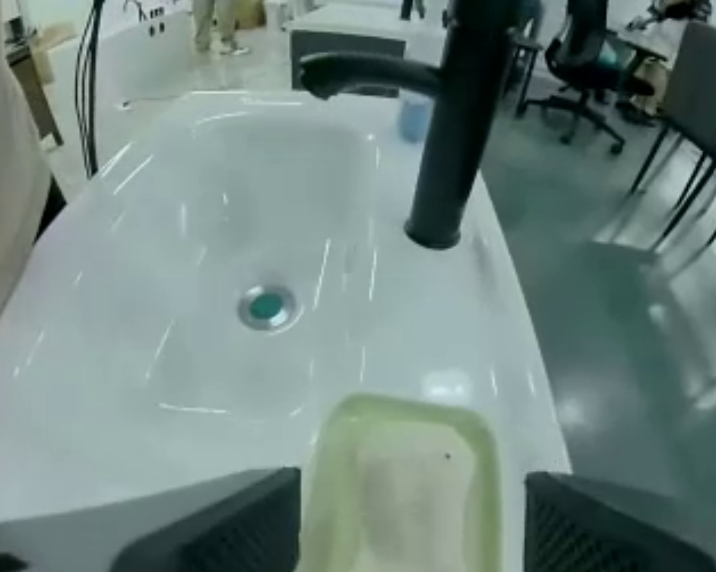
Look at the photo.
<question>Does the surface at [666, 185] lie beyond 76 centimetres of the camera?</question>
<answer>Yes</answer>
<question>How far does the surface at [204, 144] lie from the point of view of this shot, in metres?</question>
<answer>0.376 metres from the camera.</answer>
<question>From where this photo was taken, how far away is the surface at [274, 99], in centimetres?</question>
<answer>46.0 centimetres or so.</answer>
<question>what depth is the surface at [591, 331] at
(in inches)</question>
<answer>It's 33.3 inches away.</answer>
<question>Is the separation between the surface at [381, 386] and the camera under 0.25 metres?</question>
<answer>Yes</answer>
